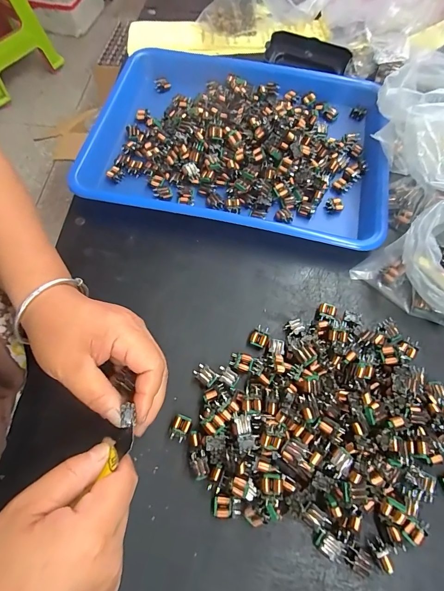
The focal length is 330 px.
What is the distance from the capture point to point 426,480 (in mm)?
257

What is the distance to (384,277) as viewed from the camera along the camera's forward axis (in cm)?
32.9

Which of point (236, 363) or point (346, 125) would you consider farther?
point (346, 125)

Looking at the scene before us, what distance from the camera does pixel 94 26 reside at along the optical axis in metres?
1.54

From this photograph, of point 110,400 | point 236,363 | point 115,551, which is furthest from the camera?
point 236,363

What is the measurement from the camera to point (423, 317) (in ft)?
1.04

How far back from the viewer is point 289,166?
36.0cm

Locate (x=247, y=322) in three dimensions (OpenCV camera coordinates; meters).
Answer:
(0.024, 0.026, 0.317)

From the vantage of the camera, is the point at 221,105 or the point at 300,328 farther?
the point at 221,105

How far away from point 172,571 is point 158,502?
4.5 centimetres

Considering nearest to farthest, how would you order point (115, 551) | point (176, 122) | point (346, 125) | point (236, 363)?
point (115, 551), point (236, 363), point (176, 122), point (346, 125)

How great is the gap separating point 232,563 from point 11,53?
1751 millimetres

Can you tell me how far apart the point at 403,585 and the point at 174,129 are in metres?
0.46

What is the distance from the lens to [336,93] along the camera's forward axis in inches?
16.52

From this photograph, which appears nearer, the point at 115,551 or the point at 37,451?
the point at 115,551

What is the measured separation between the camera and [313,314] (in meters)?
0.32

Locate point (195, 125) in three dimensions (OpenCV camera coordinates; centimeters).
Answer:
(-3.0, -19.1, 37.4)

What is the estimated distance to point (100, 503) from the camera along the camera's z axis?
192mm

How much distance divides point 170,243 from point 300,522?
0.27 metres

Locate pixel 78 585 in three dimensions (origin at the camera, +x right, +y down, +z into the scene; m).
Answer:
(-0.074, 0.151, 0.172)

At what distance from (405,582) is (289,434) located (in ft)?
0.43

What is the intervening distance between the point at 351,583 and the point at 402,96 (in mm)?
425

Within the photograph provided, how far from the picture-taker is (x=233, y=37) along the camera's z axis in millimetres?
475
